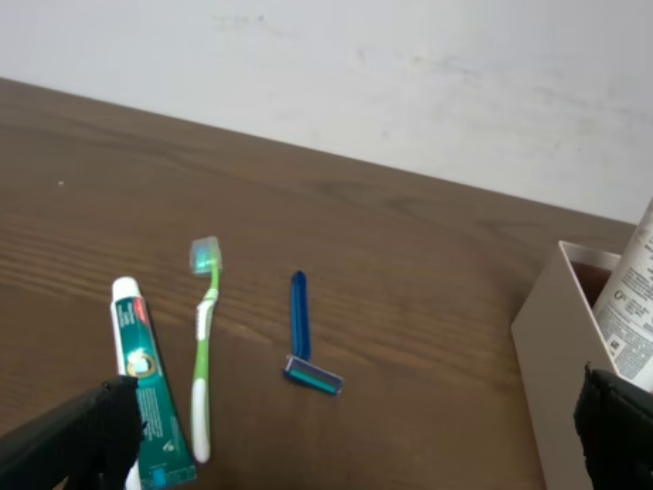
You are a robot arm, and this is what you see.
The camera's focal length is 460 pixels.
* **L/R offset from the fingertips to the green toothbrush at column 207, row 251:** 12 cm to the left.
* **offset from gripper axis to the teal Colgate toothpaste tube at column 163, row 469:** 9 cm to the left / 13 cm down.
* **the green toothbrush at column 207, row 251 approach depth from the jaw tips:** 26 cm.
* **fingers to the teal Colgate toothpaste tube at column 163, row 469 forward along the gripper's pointing direction:** 8 cm.
